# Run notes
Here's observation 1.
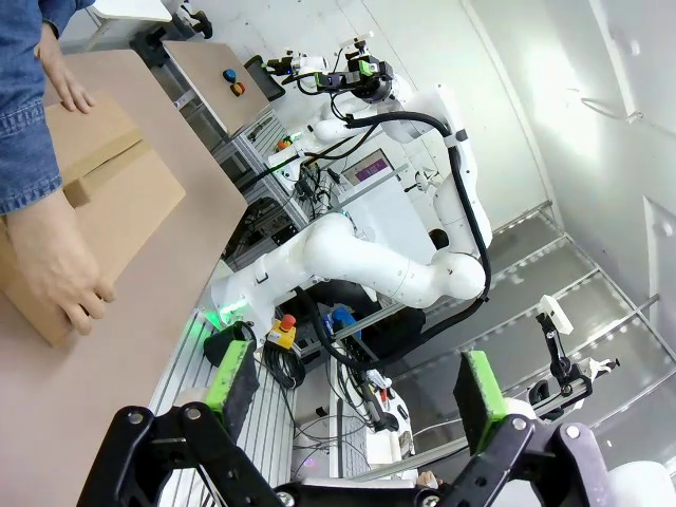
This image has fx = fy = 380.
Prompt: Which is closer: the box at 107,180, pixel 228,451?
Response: pixel 228,451

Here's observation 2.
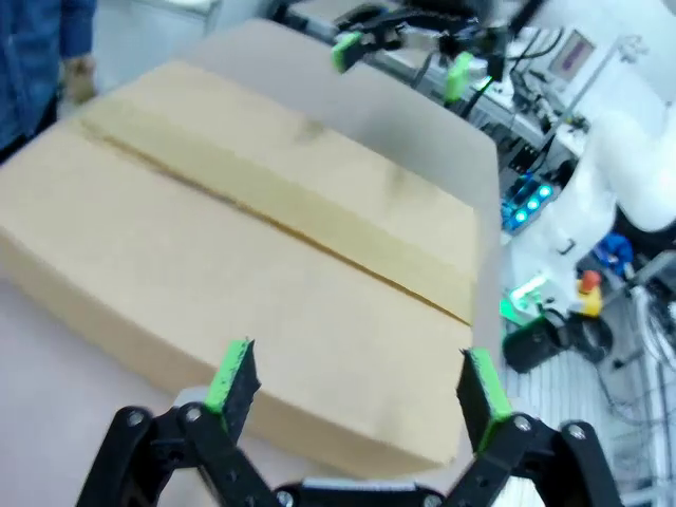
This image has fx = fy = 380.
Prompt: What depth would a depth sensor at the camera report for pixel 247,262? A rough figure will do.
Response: approx. 0.2 m

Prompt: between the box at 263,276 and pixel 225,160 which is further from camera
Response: pixel 225,160

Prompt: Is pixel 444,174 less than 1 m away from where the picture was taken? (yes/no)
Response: yes

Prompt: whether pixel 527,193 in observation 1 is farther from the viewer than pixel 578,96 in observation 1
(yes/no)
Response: yes

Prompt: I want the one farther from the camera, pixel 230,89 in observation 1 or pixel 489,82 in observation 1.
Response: pixel 489,82 in observation 1

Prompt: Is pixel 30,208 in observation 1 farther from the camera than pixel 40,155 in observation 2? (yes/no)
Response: yes

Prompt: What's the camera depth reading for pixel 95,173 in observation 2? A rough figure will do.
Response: approx. 0.2 m

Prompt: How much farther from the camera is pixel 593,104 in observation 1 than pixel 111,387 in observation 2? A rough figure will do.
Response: 1.7 m

